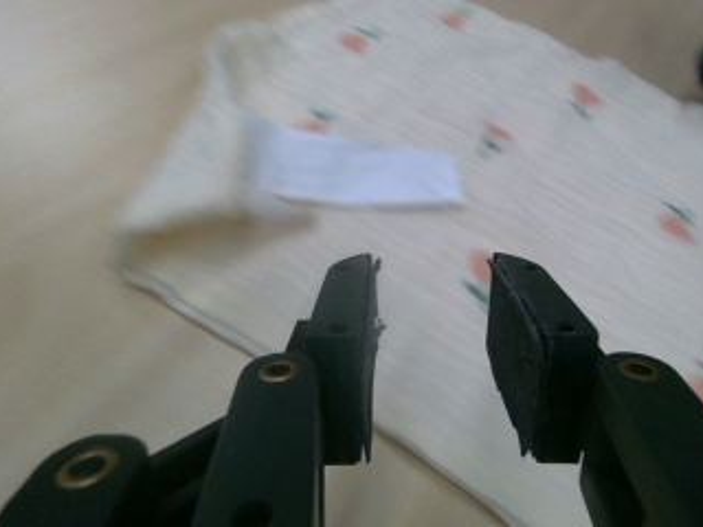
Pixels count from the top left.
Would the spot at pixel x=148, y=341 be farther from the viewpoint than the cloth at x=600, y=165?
no

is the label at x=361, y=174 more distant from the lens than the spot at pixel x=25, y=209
yes

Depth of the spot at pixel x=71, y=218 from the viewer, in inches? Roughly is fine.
7in

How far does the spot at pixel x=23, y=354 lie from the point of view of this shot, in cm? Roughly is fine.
15cm

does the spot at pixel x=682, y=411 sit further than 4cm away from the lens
yes

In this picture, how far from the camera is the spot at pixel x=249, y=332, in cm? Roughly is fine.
17cm

